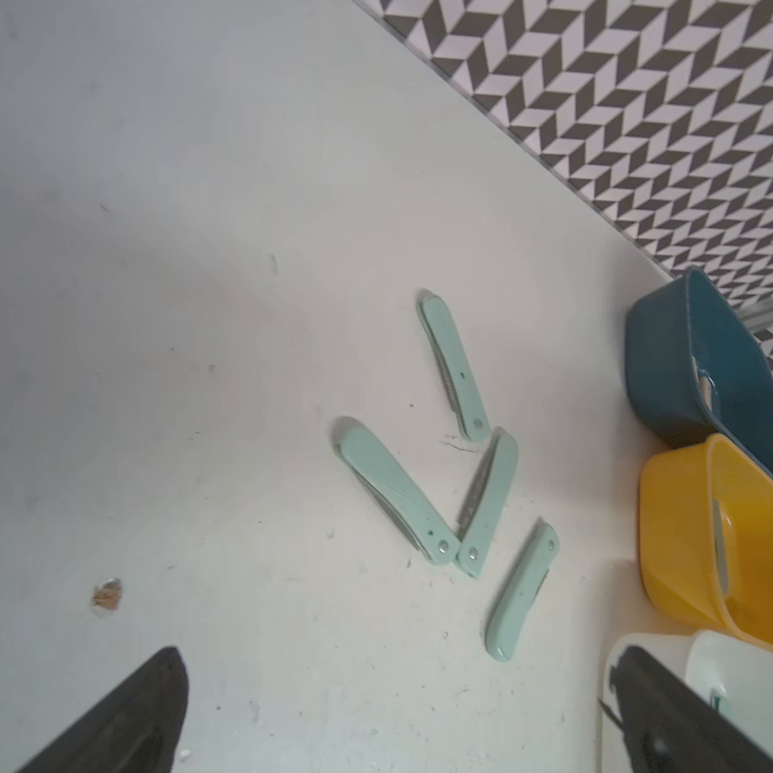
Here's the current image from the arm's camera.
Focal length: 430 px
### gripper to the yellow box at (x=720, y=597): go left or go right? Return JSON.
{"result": "right"}

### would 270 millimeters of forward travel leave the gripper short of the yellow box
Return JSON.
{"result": false}

